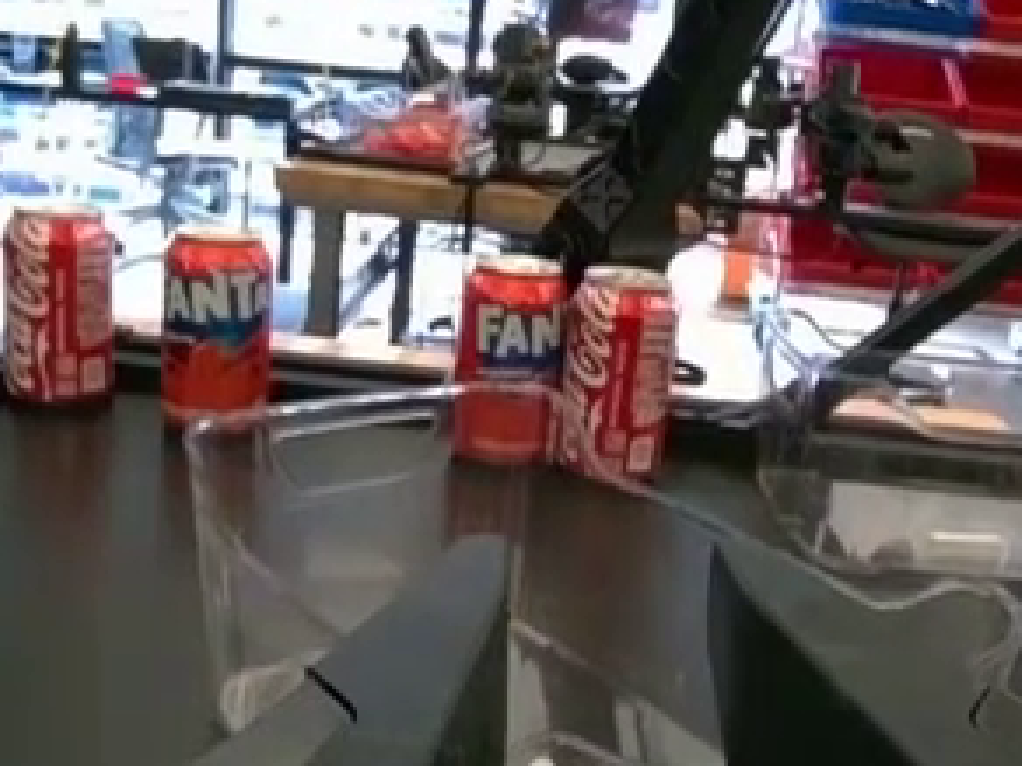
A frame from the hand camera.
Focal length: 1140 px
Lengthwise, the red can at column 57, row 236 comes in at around 127 millimeters.
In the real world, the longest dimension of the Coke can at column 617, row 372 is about 124 millimeters.
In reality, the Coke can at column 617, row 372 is 62 millimeters wide.
